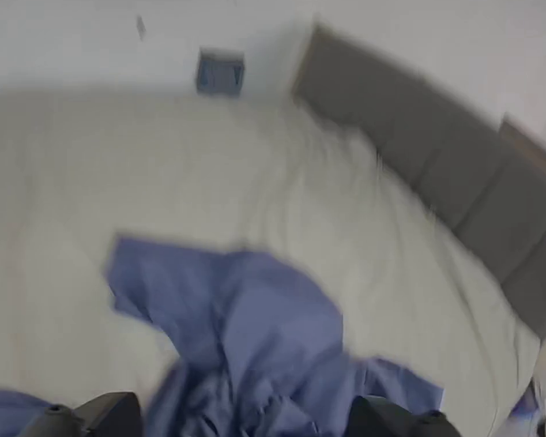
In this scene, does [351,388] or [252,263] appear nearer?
[351,388]

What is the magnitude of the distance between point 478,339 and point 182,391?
52.4 centimetres

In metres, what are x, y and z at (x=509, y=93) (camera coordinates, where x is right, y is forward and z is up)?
(2.032, 2.236, 1.131)

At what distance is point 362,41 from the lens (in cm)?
130.0

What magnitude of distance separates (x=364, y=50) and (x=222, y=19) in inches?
18.54

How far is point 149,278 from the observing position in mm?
364

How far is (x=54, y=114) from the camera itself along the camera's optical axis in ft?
2.06

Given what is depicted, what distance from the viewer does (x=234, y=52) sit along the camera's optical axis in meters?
1.08

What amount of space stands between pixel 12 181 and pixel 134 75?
26.27 inches

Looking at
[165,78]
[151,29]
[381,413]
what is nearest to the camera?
[381,413]

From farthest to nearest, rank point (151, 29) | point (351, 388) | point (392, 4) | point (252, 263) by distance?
1. point (392, 4)
2. point (151, 29)
3. point (252, 263)
4. point (351, 388)

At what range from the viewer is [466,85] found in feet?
6.13

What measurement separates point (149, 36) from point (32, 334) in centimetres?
94.8

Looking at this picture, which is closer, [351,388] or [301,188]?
[351,388]

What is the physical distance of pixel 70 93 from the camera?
2.500ft

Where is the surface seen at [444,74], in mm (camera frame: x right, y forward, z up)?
(1029, 1694, 888)

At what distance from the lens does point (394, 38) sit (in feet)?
4.46

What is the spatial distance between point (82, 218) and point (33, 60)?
723mm

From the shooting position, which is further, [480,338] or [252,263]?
[480,338]

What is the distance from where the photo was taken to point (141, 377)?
11.08 inches

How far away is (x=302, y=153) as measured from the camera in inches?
31.94

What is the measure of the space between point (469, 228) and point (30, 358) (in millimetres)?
826

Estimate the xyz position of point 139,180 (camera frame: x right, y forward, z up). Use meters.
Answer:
(-0.224, 0.523, 0.069)
